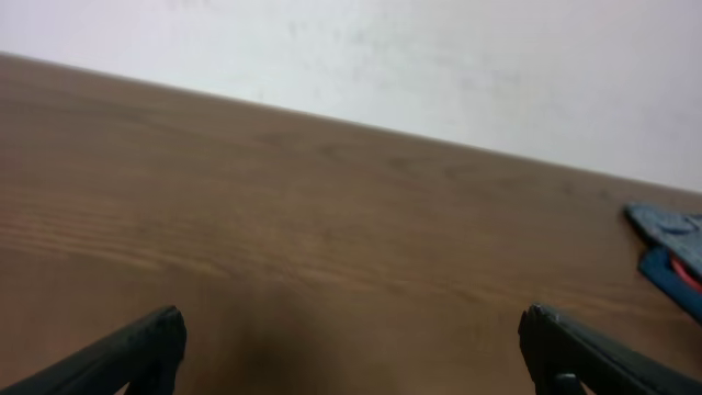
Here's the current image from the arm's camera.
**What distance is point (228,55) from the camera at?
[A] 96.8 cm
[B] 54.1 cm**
B

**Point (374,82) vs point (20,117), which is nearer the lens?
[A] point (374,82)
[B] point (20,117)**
B

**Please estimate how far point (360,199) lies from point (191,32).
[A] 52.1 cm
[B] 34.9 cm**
B

